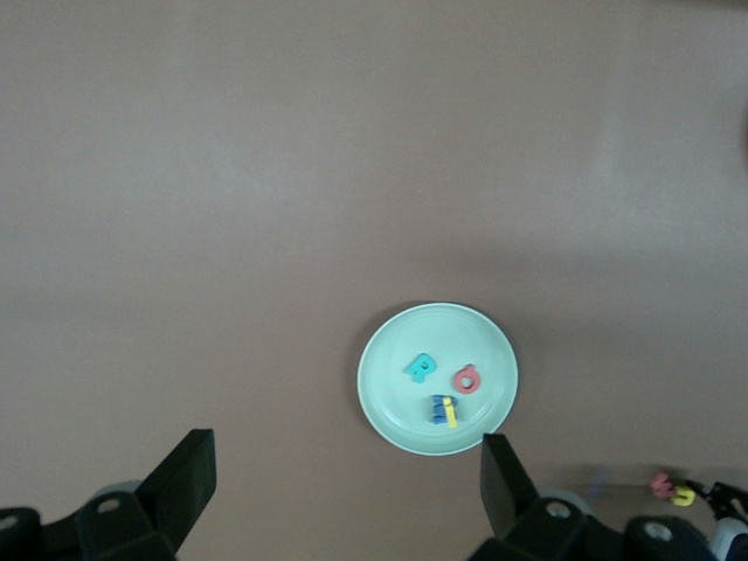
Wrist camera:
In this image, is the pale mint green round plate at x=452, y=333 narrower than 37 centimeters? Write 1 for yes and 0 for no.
1
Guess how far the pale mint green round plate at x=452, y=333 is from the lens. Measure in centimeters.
Approx. 57.5 centimeters.
